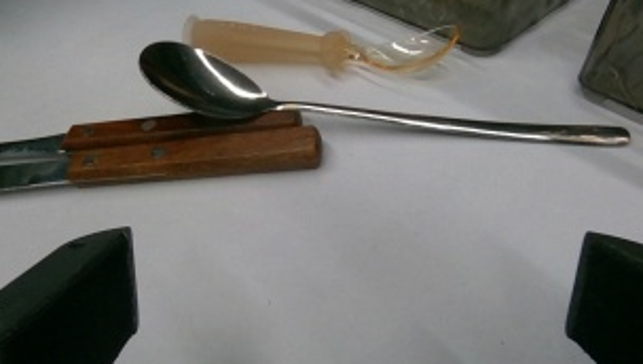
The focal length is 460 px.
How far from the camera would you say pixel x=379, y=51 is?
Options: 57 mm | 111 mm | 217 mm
217 mm
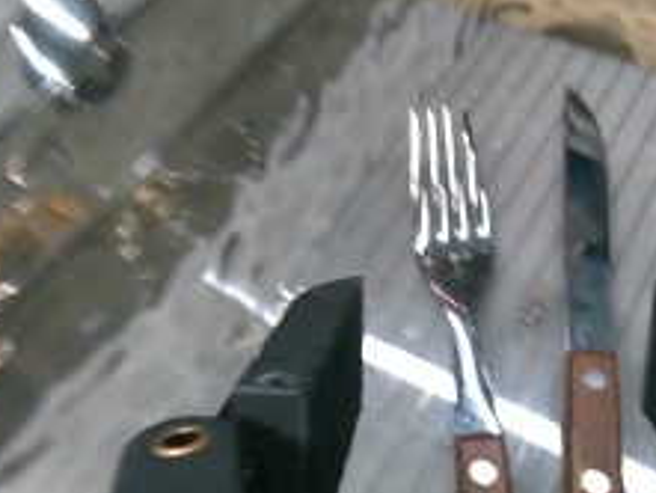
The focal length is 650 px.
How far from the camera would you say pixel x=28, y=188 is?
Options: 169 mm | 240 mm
169 mm
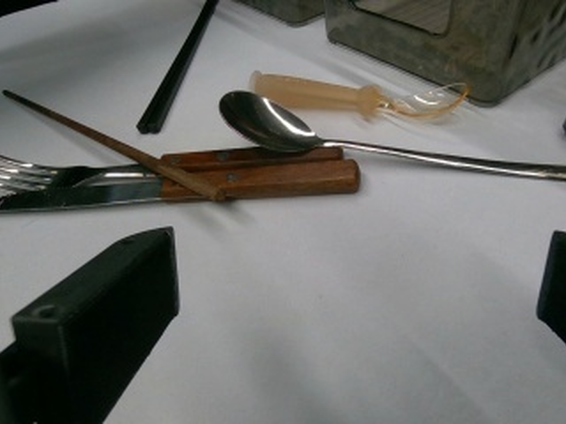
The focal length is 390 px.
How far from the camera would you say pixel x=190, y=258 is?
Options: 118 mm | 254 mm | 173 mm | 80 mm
173 mm
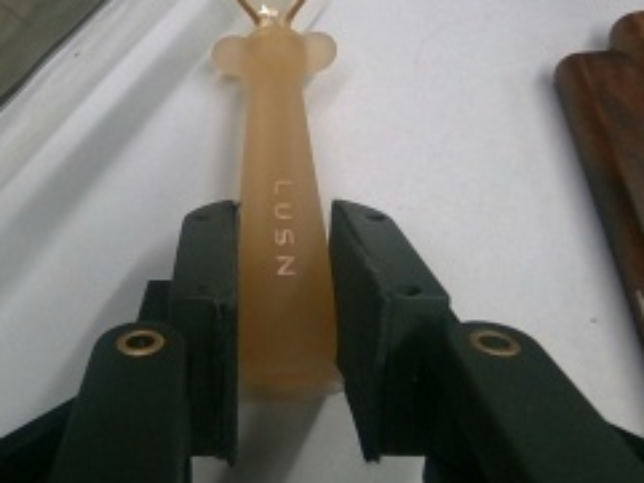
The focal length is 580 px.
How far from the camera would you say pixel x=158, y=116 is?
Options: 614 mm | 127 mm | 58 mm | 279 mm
127 mm
